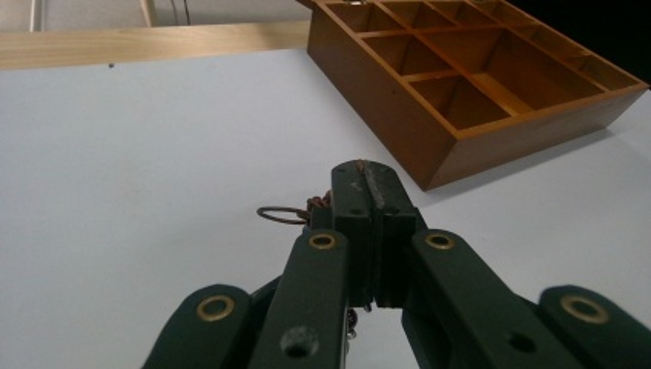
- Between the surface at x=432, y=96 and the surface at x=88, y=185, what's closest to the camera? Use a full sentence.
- Looking at the surface at x=432, y=96 and the surface at x=88, y=185, what sits nearer the lens is the surface at x=88, y=185.
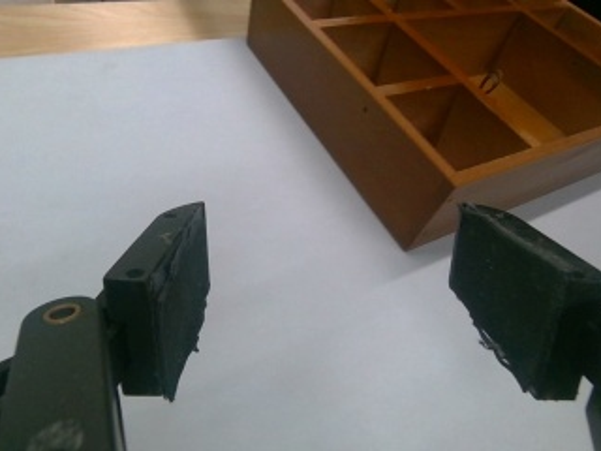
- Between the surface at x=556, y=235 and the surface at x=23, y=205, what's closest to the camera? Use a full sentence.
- Looking at the surface at x=556, y=235 and the surface at x=23, y=205, what sits nearer the lens is the surface at x=23, y=205.
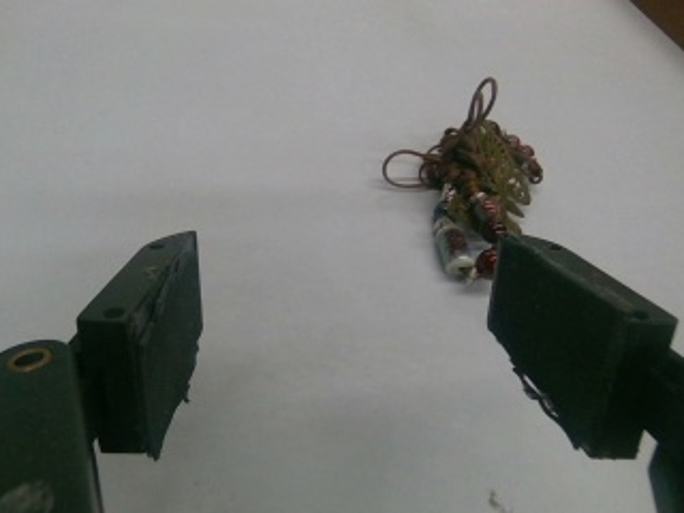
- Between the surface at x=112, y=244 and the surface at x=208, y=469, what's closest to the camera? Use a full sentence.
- Looking at the surface at x=112, y=244 and the surface at x=208, y=469, what sits nearer the lens is the surface at x=208, y=469.
